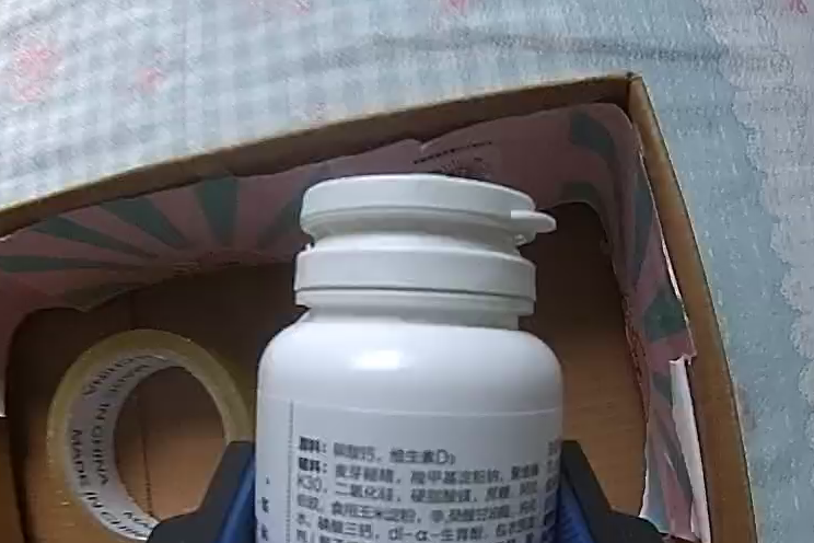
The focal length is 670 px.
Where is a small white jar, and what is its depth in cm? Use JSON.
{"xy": [406, 404], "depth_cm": 8.5}
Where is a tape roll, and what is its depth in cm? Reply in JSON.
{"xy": [90, 400], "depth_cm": 26.7}
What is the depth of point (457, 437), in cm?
8.5
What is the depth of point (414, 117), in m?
0.194
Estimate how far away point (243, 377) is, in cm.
28.4
